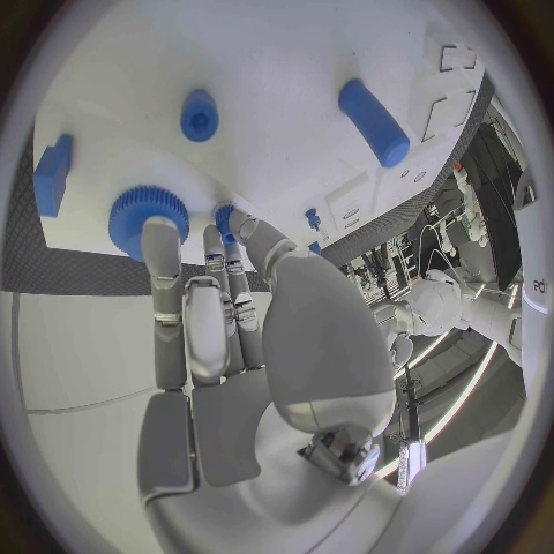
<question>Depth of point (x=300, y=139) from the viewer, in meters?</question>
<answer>0.078 meters</answer>
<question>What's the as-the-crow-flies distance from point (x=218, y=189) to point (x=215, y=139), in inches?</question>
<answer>1.7 inches</answer>
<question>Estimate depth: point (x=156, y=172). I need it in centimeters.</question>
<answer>7.0 centimeters</answer>
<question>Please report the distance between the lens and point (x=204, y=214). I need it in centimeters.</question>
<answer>12.0 centimeters</answer>
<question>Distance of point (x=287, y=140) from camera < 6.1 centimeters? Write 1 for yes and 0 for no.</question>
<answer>0</answer>
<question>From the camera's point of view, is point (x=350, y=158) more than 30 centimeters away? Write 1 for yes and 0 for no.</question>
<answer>0</answer>
